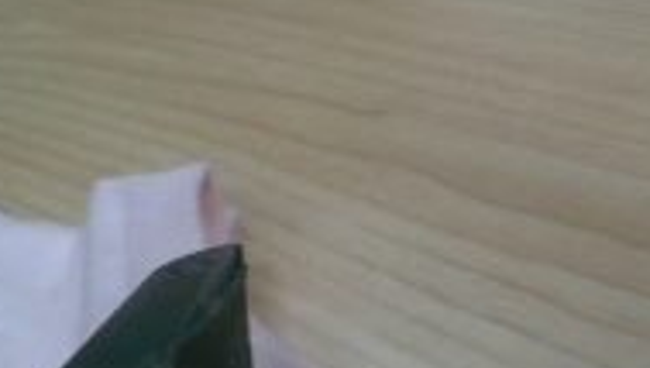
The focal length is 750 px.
- Could you tell me how far apart the spot at (91, 283) and the spot at (586, 73) really are? A rough figure will do.
- about 13 centimetres
- camera to the spot at (56, 173) distance pls
A rough figure will do.
- about 23 centimetres
- What distance separates the spot at (586, 73) from the camera? A rough figure will do.
- about 19 centimetres
- I want to know how far the spot at (414, 180) is from the camera. A rough figure will do.
- about 18 centimetres
- What's the camera depth reading for the spot at (91, 283)? A rough figure will do.
- about 16 centimetres
- Guess how far the spot at (118, 225) is from the lens. A rough figure will do.
- about 17 centimetres
- What depth does the camera see the spot at (579, 287) at? A rough figure will do.
- about 15 centimetres
